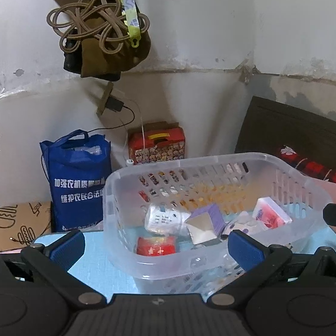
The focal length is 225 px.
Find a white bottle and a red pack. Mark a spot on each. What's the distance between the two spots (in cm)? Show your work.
White bottle: pixel (164, 219), depth ≈ 32.4 cm
Red pack: pixel (156, 245), depth ≈ 31.9 cm
Gap across the image ≈ 4.0 cm
Depth gap = 32.4 − 31.9 = 0.5 cm
Distance = √(gap across the image² + depth gap²) = √(4.0² + 0.5²) = 4.0 cm
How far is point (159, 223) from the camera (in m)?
0.32
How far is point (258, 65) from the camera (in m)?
1.07
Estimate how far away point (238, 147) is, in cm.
122.8
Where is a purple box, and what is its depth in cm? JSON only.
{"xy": [209, 222], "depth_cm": 30.5}
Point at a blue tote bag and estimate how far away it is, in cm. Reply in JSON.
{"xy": [77, 184], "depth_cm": 77.4}
